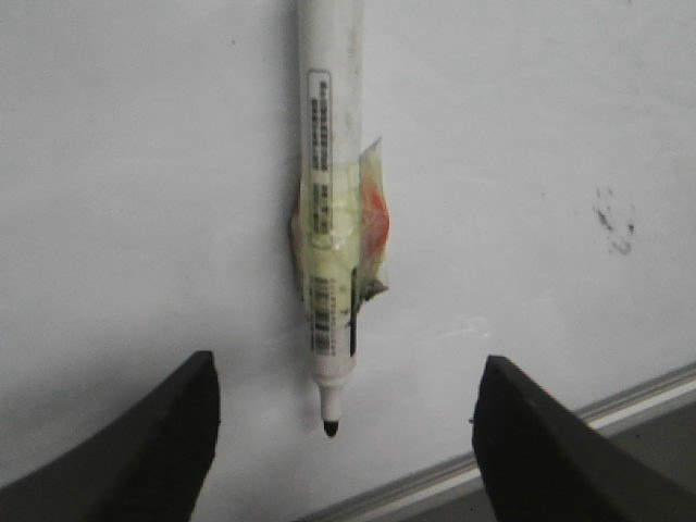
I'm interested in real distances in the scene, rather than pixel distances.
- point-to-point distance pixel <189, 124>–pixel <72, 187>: 4 centimetres.
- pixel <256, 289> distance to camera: 17 centimetres.
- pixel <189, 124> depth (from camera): 15 centimetres.
